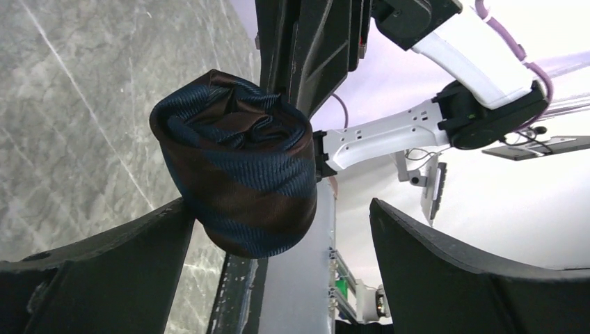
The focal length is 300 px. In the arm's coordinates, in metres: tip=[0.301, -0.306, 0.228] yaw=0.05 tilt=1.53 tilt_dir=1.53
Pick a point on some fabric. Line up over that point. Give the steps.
Fabric: pixel (232, 133)
Going straight down, the gripper lands at: (28, 255)
Offset right in the image ≈ -0.043 m (measured parallel to the ground, though from here the point appears right of the landing spot)
Offset up in the image ≈ 0.012 m
Image right, in the arm's axes = (cos(yaw), sin(yaw)) = (cos(0.05), sin(0.05)) = (0.999, 0.050)
Image up, in the arm's axes = (-sin(yaw), cos(yaw)) = (-0.050, 0.999)
Move = offset right · image right + offset up · image up = -0.043 · (0.999, 0.050) + 0.012 · (-0.050, 0.999) = (-0.044, 0.010) m
New position = tip + move = (0.301, -0.306) + (-0.044, 0.010) = (0.257, -0.296) m
Distance to move = √((-0.044)² + 0.010²) = 0.045 m
Already lined up (within 0.02 m)? 0.045 ≥ 0.02, so no
